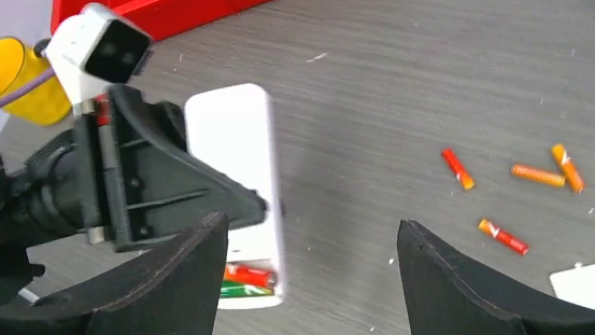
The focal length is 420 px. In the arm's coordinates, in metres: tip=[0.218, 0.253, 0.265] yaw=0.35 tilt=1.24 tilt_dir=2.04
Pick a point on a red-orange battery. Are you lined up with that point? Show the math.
Red-orange battery: at (491, 228)
Spot straight below the gripper: (408, 289)
Offset right in the picture ≈ 0.073 m
Offset up in the picture ≈ 0.047 m
Picture right, in the arm's axes = (cos(yaw), sin(yaw)) = (cos(0.35), sin(0.35)) = (0.939, 0.343)
Picture up, in the arm's axes = (-sin(yaw), cos(yaw)) = (-0.343, 0.939)
Move = offset right × picture right + offset up × picture up = 0.073 × (0.939, 0.343) + 0.047 × (-0.343, 0.939) = (0.052, 0.069) m
Target = tip + move = (0.218, 0.253) + (0.052, 0.069) = (0.270, 0.322) m
Distance to move = √(0.052² + 0.069²) = 0.086 m
Lined up (within 0.02 m)? 0.086 ≥ 0.02, so no
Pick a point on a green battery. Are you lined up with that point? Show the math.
Green battery: at (232, 290)
Spot straight below the gripper: (408, 289)
Offset right in the picture ≈ -0.079 m
Offset up in the picture ≈ -0.014 m
Picture right, in the arm's axes = (cos(yaw), sin(yaw)) = (cos(0.35), sin(0.35)) = (0.939, 0.343)
Picture up, in the arm's axes = (-sin(yaw), cos(yaw)) = (-0.343, 0.939)
Move = offset right × picture right + offset up × picture up = -0.079 × (0.939, 0.343) + (-0.014) × (-0.343, 0.939) = (-0.069, -0.040) m
Target = tip + move = (0.218, 0.253) + (-0.069, -0.040) = (0.149, 0.213) m
Distance to move = √((-0.069)² + (-0.040)²) = 0.080 m
Lined up (within 0.02 m)? 0.080 ≥ 0.02, so no
